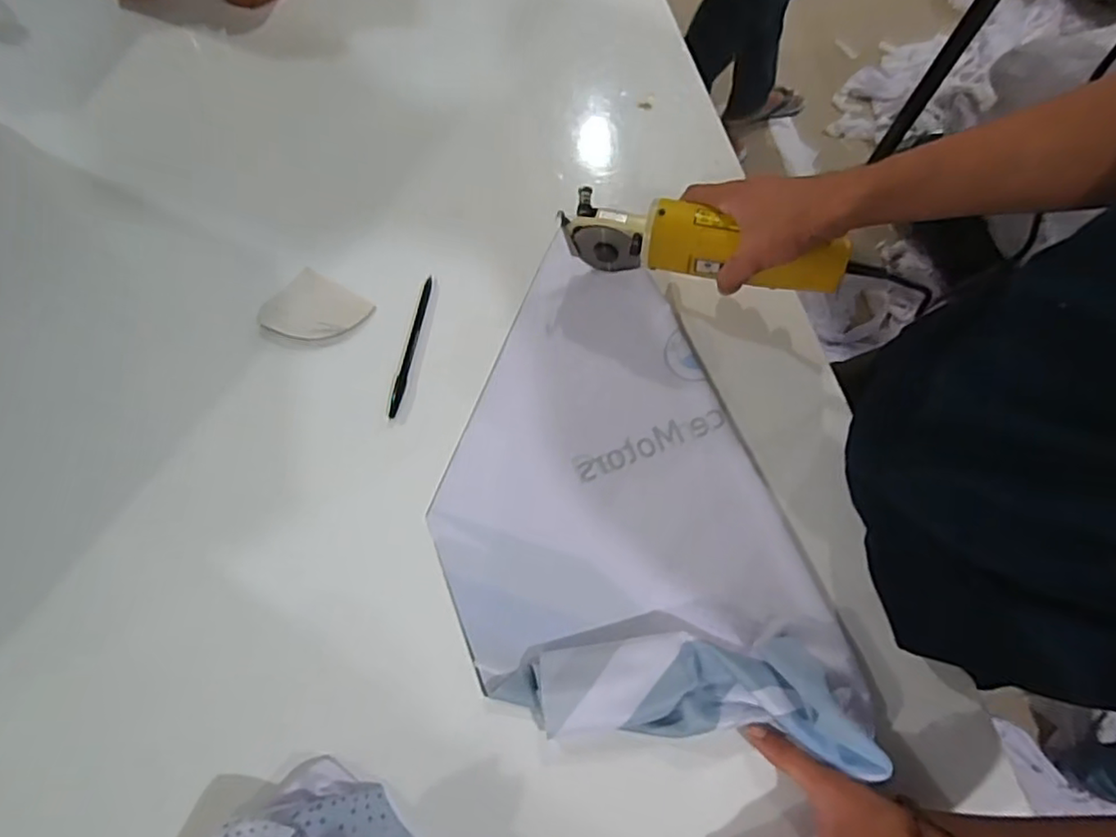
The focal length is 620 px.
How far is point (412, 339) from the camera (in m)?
0.577
